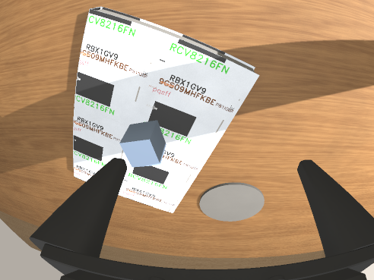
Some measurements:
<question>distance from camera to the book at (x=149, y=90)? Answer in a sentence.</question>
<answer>The scene depth at the book at (x=149, y=90) is 181 millimetres.</answer>
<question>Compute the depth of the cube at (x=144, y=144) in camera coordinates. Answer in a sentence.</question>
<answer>Seen from the camera, the cube at (x=144, y=144) lies at a depth of 180 millimetres.</answer>
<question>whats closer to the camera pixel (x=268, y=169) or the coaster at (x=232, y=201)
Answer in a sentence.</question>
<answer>In this photo, of pixel (x=268, y=169) and the coaster at (x=232, y=201), the one closer to the camera is pixel (x=268, y=169).</answer>
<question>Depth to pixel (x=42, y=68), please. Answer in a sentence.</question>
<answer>Seen from the camera, pixel (x=42, y=68) lies at a depth of 199 millimetres.</answer>
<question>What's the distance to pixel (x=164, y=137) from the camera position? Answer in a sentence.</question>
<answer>Pixel (x=164, y=137) lies at roughly 211 millimetres from the camera.</answer>
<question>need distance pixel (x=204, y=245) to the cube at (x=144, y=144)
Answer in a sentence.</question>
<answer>From pixel (x=204, y=245) to the cube at (x=144, y=144) it is 318 millimetres.</answer>
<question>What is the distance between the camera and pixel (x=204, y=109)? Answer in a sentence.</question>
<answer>The z-distance from the camera to pixel (x=204, y=109) is 186 millimetres.</answer>
